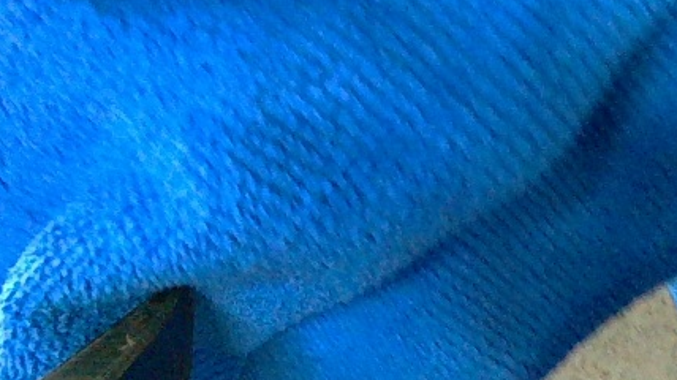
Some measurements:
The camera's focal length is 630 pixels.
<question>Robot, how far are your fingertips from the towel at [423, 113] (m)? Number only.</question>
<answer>0.043</answer>
